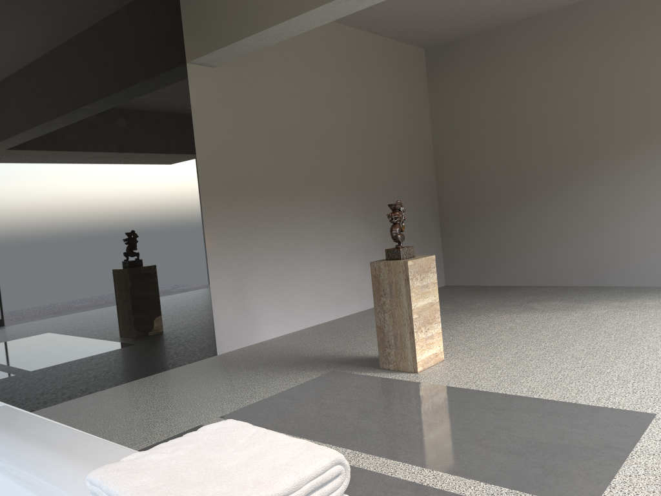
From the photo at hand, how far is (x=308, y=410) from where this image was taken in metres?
3.03

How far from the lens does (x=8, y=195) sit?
3.45 meters

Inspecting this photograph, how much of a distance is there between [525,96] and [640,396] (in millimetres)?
4440

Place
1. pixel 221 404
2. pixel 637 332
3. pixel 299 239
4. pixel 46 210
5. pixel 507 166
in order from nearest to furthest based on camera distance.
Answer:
pixel 221 404
pixel 46 210
pixel 637 332
pixel 299 239
pixel 507 166

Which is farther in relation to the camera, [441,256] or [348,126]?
[441,256]

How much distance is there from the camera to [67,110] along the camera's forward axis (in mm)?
3742

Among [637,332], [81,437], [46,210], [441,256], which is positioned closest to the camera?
[81,437]

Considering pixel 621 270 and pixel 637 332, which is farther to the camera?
pixel 621 270

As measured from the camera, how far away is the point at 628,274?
593cm

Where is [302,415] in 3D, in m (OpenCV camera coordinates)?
(-0.15, 0.90, 2.96)

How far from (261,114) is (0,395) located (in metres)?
2.94

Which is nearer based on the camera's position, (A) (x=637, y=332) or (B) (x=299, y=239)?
(A) (x=637, y=332)

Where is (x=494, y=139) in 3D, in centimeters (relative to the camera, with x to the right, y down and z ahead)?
(192, -121, 672)

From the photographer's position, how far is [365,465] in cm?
230

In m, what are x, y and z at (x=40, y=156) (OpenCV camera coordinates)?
(-1.82, -0.54, 3.60)

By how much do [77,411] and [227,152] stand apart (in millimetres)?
2286

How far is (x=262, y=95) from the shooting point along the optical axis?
5065 mm

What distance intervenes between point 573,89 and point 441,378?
4.14 metres

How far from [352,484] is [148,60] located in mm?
3373

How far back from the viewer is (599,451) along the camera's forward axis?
7.30ft

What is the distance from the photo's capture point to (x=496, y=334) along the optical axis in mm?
4365

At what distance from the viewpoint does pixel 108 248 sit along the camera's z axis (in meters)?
3.92

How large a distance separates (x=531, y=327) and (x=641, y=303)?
1233 millimetres
